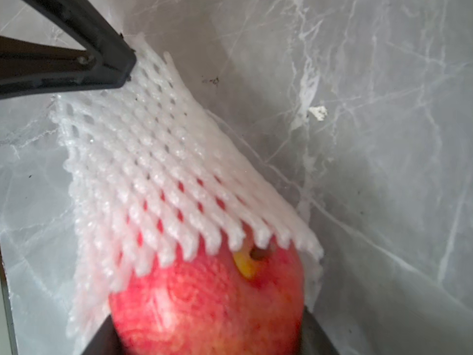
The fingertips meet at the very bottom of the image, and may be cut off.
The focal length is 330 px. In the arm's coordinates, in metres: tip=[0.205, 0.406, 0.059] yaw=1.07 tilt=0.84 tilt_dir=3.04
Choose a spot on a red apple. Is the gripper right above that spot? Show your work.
Red apple: at (209, 340)
Going straight down, the gripper lands at: (213, 331)
Gap right in the picture ~ 0.005 m
Gap up in the picture ~ 0.001 m
Picture right, in the arm's axes = (cos(yaw), sin(yaw)) = (cos(1.07), sin(1.07)) = (0.480, 0.877)
Picture up, in the arm's axes = (-sin(yaw), cos(yaw)) = (-0.877, 0.480)
Move = gap right * picture right + gap up * picture up = 0.005 * (0.480, 0.877) + 0.001 * (-0.877, 0.480) = (0.002, 0.005) m
New position = tip + move = (0.205, 0.406) + (0.002, 0.005) = (0.207, 0.411) m
Length of the move = sqrt(0.002**2 + 0.005**2) = 0.005 m
Lined up (within 0.02 m)? 0.005 < 0.02, so yes
